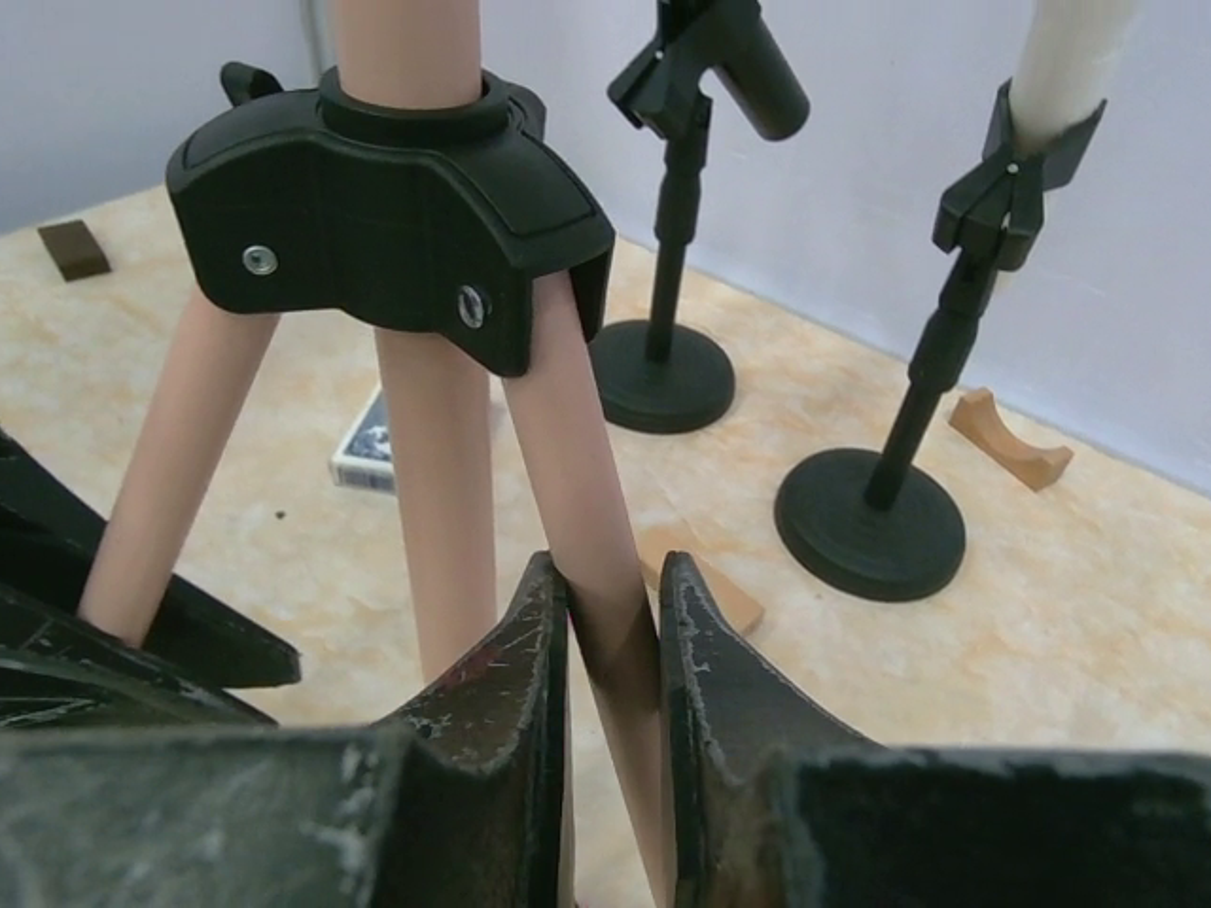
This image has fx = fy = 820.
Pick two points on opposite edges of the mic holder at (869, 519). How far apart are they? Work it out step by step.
Actual size ≈ 25.3 cm
Edges: (849, 593), (1009, 82)
Apparent size = √((1009 - 849)² + (593 - 82)²) = 535 px
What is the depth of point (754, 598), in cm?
43.2
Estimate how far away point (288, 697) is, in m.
0.360
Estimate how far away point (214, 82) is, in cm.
73.3
